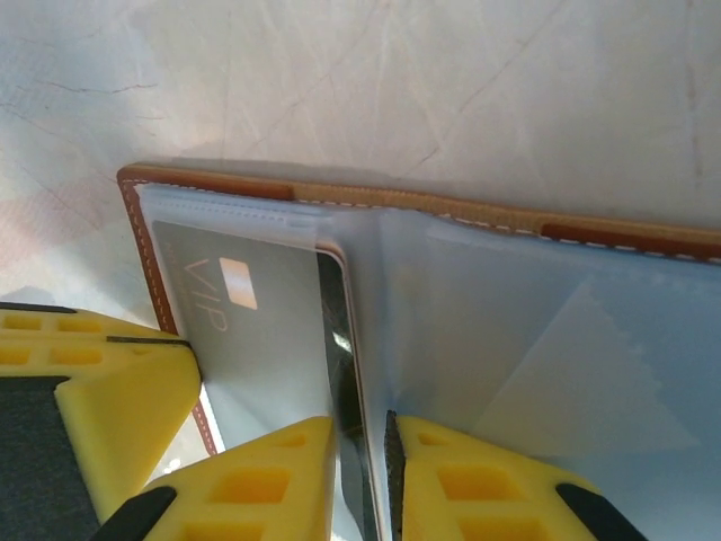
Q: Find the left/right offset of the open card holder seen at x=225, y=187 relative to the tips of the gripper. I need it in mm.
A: 29 millimetres to the left
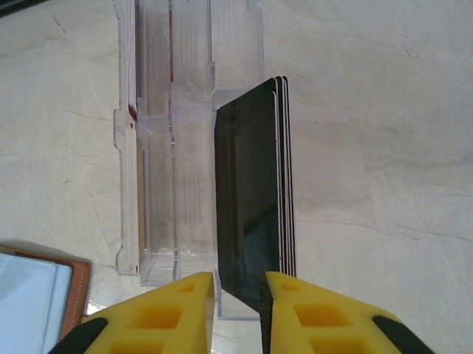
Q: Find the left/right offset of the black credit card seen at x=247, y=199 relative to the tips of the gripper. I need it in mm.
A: 4 millimetres to the right
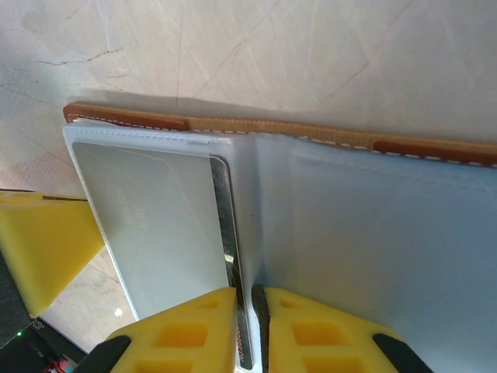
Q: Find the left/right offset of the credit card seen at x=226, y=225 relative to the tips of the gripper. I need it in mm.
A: 6 millimetres to the left
